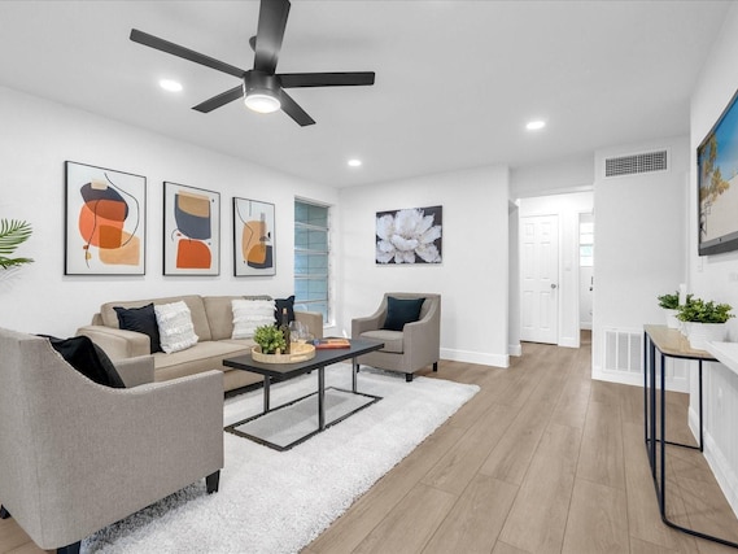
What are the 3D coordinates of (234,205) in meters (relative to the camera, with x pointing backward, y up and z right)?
(-4.38, 0.82, -1.56)

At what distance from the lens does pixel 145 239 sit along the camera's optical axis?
357 centimetres

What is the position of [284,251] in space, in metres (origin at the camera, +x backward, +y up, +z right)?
(-5.05, 0.35, -1.12)

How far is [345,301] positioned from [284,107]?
3940 millimetres

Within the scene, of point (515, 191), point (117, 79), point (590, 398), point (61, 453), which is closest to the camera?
point (61, 453)

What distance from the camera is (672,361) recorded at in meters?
3.90

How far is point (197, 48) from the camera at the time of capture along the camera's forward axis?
2325 mm

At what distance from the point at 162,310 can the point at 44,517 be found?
2147mm

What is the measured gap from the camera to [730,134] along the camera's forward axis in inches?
73.4

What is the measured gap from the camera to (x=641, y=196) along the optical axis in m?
3.93

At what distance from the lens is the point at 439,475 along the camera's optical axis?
2.18 m

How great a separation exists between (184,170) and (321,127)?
1529 millimetres

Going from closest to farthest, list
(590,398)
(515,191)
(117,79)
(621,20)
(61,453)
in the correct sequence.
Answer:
(61,453)
(621,20)
(117,79)
(590,398)
(515,191)

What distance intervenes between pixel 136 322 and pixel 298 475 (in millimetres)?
1960

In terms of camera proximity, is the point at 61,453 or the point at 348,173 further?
the point at 348,173

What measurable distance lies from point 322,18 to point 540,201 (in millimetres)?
5468

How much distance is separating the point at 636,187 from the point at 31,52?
16.7 feet

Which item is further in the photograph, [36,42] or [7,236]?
[7,236]

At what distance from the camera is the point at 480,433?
274cm

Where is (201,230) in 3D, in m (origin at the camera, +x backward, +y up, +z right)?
(-4.04, 0.50, -1.78)

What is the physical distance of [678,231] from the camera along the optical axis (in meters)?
3.77

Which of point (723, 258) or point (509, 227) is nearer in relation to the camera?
point (723, 258)

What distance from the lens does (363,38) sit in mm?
2220
